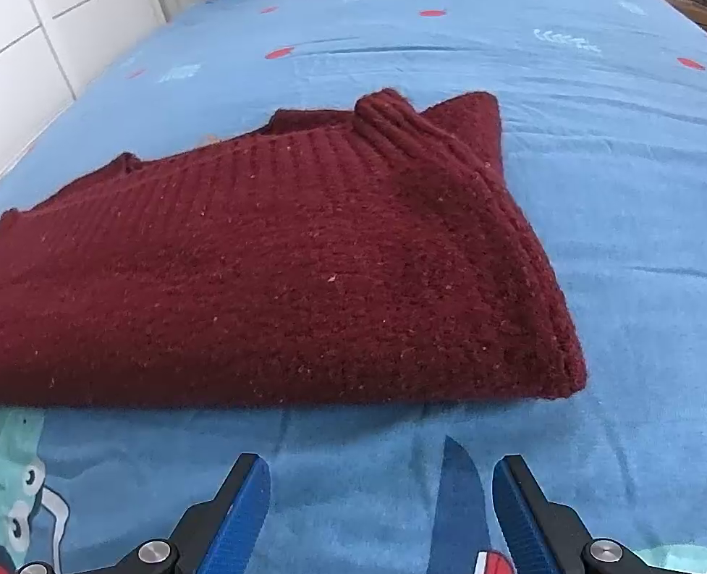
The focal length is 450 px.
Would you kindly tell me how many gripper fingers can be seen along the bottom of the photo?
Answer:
Two gripper fingers
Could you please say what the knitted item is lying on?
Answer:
The knitted item is lying on a patterned blue sheet.
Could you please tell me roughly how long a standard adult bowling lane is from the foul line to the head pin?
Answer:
It is about 18.3 metres, or 60 feet, long.
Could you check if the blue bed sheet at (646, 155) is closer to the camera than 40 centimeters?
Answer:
Yes.
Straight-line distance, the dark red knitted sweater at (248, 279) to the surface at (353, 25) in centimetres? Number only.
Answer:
54.3
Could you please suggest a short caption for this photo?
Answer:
Folded dark red knitwear on blue bedding
